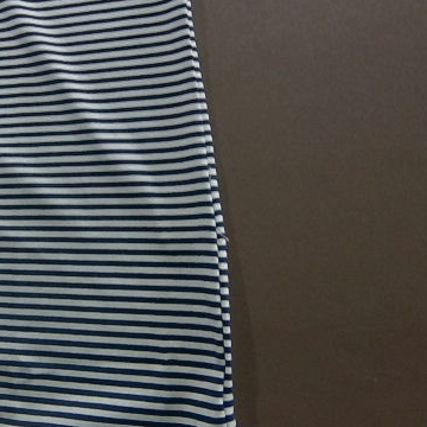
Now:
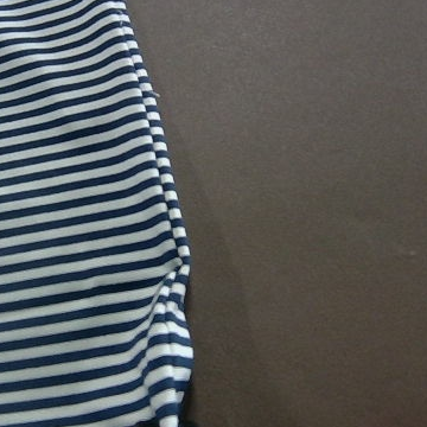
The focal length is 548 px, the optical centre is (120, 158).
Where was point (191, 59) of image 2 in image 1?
[255, 209]
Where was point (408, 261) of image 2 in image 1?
[372, 383]
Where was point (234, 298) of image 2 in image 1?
[257, 383]
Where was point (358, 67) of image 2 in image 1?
[372, 241]
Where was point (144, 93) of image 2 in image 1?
[218, 233]
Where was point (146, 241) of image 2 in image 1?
[207, 337]
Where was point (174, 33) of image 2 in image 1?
[247, 185]
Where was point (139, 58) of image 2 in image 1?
[218, 204]
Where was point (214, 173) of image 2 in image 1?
[258, 297]
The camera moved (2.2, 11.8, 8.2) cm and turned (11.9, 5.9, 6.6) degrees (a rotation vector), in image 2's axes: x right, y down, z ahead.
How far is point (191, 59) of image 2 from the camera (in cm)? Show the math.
Same point in image 1: (255, 209)
Lens distortion: small
With the camera's turn undone = (255, 209) rotated by (-11.9, -5.9, -6.6) degrees = (212, 312)
Parallax in y = 312 - 59 = 253 px
Pixels from centre = 312 - 158 = 154 px
Depth = (focal length * move down - pixels from centre * move ahead) / parallax = (548 * 11.8 - 154 * 8.2) / 253 = (6466.4 - 1262.8) / 253 = 5203.6 / 253 = 20.6 cm
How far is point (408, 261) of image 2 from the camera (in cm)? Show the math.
Same point in image 1: (372, 383)
Lens distortion: small
With the camera's turn undone = (372, 383) rotated by (-11.9, -5.9, -6.6) degrees = (361, 485)
Parallax in y = 485 - 261 = 224 px
Pixels from centre = 485 - 158 = 327 px
Depth = (focal length * move down - pixels from centre * move ahead) / parallax = (548 * 11.8 - 327 * 8.2) / 224 = (6466.4 - 2681.4) / 224 = 3785 / 224 = 16.9 cm
